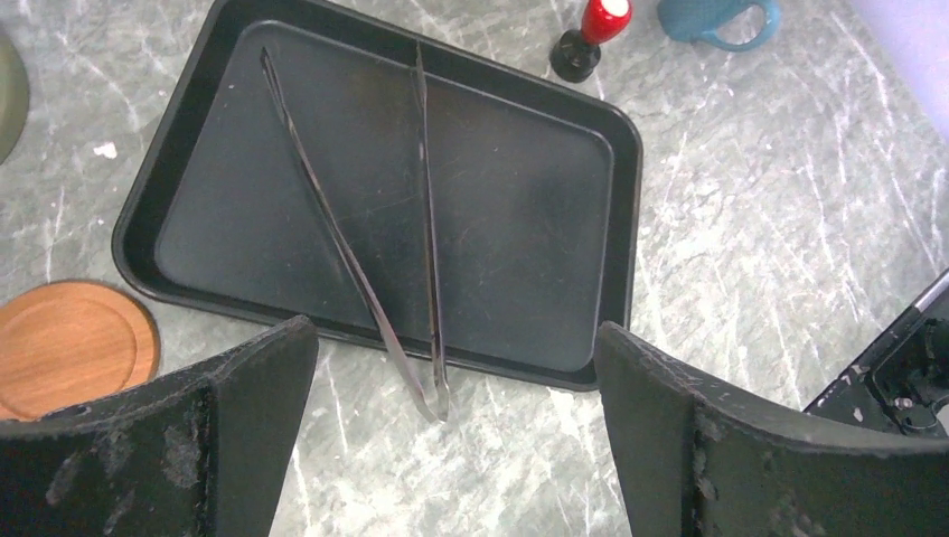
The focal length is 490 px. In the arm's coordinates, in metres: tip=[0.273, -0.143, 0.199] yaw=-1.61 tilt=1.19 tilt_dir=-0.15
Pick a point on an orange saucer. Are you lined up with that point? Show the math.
Orange saucer: pixel (67, 347)
Going straight down, the gripper lands at: (386, 374)
Offset right in the image: about -0.183 m
Offset up in the image: about 0.008 m
Image right, in the arm's axes = (cos(yaw), sin(yaw)) = (cos(-1.61), sin(-1.61)) = (-0.039, -0.999)
Image up, in the arm's axes = (-sin(yaw), cos(yaw)) = (0.999, -0.039)
Move = offset right * image right + offset up * image up = -0.183 * (-0.039, -0.999) + 0.008 * (0.999, -0.039) = (0.015, 0.183) m
New position = tip + move = (0.273, -0.143) + (0.015, 0.183) = (0.288, 0.040) m
Length of the move = sqrt(0.015^2 + 0.183^2) = 0.184 m
Lined up (within 0.02 m)? 0.184 >= 0.02, so no
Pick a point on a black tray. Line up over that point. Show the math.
Black tray: pixel (537, 200)
Going straight down, the gripper lands at: (386, 374)
Offset right in the image: about 0.112 m
Offset up in the image: about 0.142 m
Image right, in the arm's axes = (cos(yaw), sin(yaw)) = (cos(-1.61), sin(-1.61)) = (-0.039, -0.999)
Image up, in the arm's axes = (-sin(yaw), cos(yaw)) = (0.999, -0.039)
Move = offset right * image right + offset up * image up = 0.112 * (-0.039, -0.999) + 0.142 * (0.999, -0.039) = (0.137, -0.117) m
New position = tip + move = (0.273, -0.143) + (0.137, -0.117) = (0.410, -0.260) m
Length of the move = sqrt(0.137^2 + (-0.117)^2) = 0.180 m
Lined up to begin with (within 0.02 m)? 0.180 >= 0.02, so no
